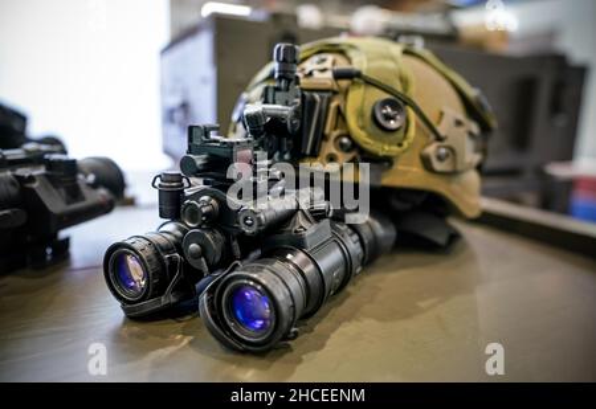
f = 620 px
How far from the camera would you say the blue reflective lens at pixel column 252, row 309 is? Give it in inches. roughly 11.4 in
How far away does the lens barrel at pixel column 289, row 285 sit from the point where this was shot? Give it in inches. roughly 11.1 in
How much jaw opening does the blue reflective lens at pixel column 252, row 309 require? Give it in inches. roughly 0.9 in
